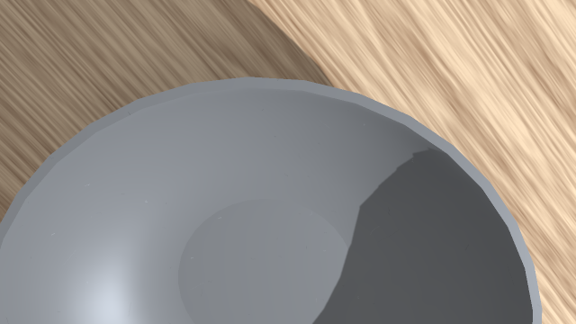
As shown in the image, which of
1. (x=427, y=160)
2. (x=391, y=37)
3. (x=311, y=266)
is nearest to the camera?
(x=427, y=160)

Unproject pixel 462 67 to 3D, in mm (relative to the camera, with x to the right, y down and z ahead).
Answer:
(67, -36, 204)

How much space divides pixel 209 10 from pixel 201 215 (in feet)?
0.265

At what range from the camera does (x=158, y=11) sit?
0.649ft

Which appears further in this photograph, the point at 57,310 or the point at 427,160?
the point at 57,310

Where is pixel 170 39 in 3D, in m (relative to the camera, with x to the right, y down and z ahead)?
(-0.044, -0.046, 0.201)

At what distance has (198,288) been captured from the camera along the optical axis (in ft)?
0.740

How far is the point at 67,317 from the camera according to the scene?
20.5 centimetres

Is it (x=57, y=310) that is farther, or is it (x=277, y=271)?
(x=277, y=271)

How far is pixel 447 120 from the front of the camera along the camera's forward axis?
0.687ft

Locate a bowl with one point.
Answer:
[262, 218]

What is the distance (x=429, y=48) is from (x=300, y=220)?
8.5 cm

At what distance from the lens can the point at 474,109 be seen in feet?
0.683

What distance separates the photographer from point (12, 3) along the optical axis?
197 mm

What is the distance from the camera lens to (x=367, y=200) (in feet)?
0.687

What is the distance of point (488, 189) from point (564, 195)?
0.080 meters

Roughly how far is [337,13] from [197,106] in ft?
0.217

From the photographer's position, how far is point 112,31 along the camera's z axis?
200 millimetres
